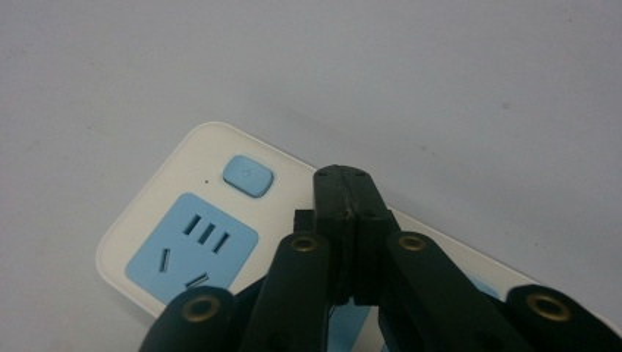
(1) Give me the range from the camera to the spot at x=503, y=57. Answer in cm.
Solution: 17.6
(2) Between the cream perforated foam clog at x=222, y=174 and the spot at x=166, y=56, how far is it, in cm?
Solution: no cream perforated foam clog visible
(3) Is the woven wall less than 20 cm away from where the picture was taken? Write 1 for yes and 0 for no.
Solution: not in the image
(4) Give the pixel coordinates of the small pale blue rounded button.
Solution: x=250, y=175
